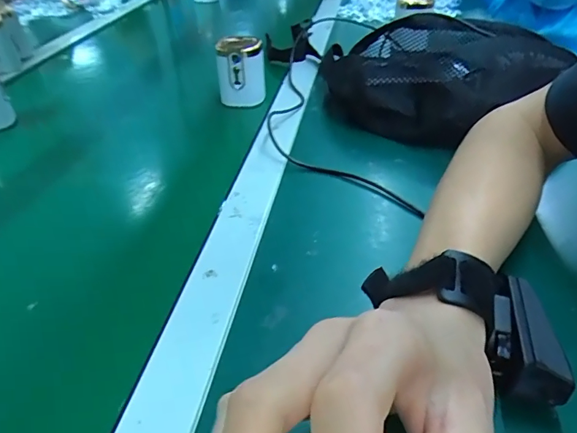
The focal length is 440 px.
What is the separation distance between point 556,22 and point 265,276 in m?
0.833

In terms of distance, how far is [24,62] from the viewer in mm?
690

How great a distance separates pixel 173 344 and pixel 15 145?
41.6 cm

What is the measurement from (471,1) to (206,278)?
1.028 meters

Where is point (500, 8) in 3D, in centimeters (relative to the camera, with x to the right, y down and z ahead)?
(43.7, -42.9, 91.5)

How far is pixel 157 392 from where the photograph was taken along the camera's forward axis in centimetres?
25.0

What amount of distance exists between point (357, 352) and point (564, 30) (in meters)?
0.941

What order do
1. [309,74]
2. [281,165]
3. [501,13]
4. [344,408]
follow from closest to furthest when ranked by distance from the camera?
1. [344,408]
2. [281,165]
3. [309,74]
4. [501,13]

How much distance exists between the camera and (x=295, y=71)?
0.631 meters

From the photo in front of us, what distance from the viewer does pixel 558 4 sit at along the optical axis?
0.813 meters

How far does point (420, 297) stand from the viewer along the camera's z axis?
9.17 inches

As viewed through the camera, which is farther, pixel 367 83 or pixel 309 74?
pixel 309 74

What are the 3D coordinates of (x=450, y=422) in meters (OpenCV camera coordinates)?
(0.056, 0.072, 0.154)

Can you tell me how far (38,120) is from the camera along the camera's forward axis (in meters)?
0.590

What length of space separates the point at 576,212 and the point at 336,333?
0.970 ft

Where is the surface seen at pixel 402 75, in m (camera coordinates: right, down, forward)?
(0.122, -0.151, 0.475)

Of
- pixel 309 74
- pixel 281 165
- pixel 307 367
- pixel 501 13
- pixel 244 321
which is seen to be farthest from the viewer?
pixel 501 13

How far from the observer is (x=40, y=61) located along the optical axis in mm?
707

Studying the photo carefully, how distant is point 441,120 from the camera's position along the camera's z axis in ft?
1.477

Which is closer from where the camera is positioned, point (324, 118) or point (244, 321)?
point (244, 321)

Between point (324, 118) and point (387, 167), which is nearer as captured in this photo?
point (387, 167)

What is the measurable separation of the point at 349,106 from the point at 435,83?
0.099 m

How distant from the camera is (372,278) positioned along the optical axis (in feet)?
0.882
